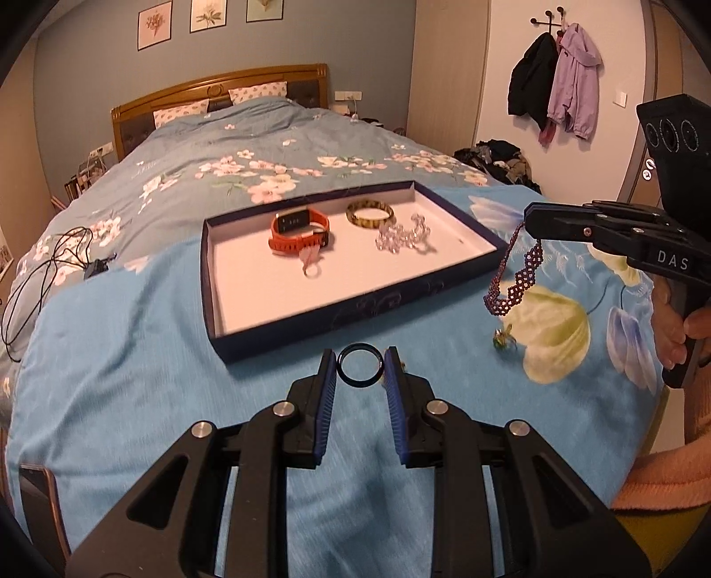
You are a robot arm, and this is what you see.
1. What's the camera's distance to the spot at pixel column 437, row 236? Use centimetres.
Roughly 32.5 centimetres
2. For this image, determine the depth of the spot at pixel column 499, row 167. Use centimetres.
Roughly 140.1 centimetres
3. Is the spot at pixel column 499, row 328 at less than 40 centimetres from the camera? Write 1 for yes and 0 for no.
1
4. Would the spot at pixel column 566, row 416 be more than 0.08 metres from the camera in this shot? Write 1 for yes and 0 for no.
1
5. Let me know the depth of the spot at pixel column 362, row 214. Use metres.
Roughly 0.353 metres
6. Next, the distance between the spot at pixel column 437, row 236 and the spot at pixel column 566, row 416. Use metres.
Roughly 0.249 metres
